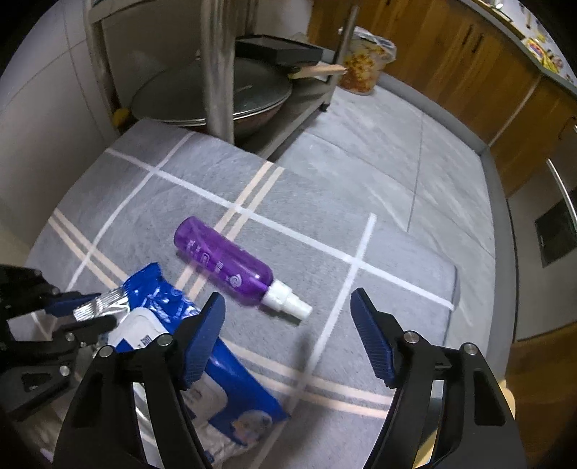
Prompt: In the wrist camera's frame, what's the left/right, up/down and forward/back translation from the purple spray bottle located at (231, 264) to the blue-white packet located at (233, 411)? Report lengths in centimeters.
Response: Right: 0.3 cm, down: 10.5 cm, back: 4.1 cm

Prompt: Is the measured width of the purple spray bottle above 5 cm? Write 1 for yes and 0 for no.
Response: 0

